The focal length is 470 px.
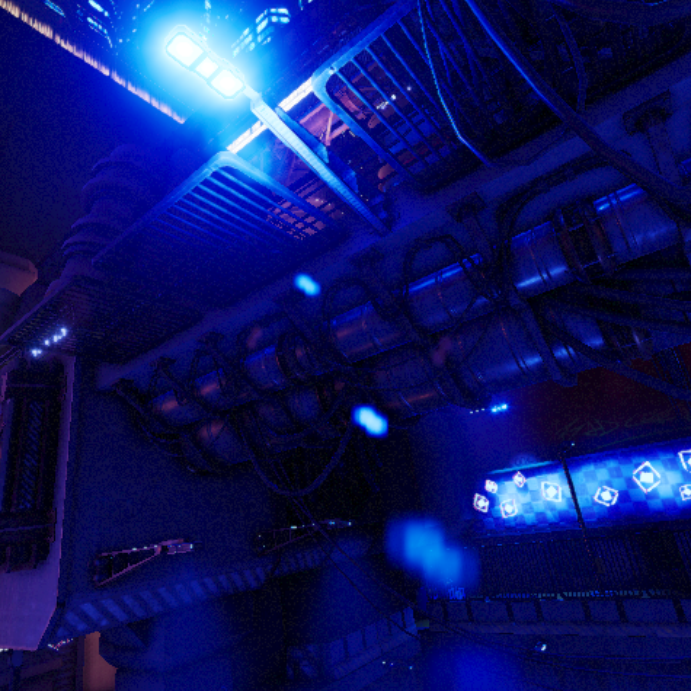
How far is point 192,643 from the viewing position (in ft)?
36.3

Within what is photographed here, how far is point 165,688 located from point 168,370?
7.40 m

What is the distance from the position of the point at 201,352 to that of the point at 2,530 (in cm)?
500

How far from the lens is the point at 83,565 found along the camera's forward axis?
9101 mm

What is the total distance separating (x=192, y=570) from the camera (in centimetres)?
1089

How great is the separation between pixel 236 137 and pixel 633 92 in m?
43.7

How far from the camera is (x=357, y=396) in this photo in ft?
26.5

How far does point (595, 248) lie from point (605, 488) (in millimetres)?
18963

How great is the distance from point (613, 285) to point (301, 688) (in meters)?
13.7

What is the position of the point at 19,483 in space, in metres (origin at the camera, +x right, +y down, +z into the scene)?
(-6.36, 2.69, 8.94)

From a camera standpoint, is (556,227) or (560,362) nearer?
(556,227)

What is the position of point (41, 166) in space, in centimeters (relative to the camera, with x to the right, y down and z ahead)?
(-4789, -2817, 7197)

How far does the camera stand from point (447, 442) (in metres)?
24.3

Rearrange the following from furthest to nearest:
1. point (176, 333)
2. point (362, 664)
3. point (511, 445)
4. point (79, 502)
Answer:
point (511, 445) > point (362, 664) > point (79, 502) > point (176, 333)

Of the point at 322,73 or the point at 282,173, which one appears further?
the point at 282,173

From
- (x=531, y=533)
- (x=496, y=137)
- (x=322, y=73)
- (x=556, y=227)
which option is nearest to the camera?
(x=322, y=73)

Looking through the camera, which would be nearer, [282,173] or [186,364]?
[186,364]

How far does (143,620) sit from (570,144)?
502 inches

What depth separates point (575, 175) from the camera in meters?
5.59

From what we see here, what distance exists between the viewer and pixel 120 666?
11.7m

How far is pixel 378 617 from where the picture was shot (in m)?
16.4

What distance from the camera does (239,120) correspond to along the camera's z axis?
43664 mm

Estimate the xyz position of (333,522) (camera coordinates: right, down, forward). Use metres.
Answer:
(-0.29, 4.27, 11.23)
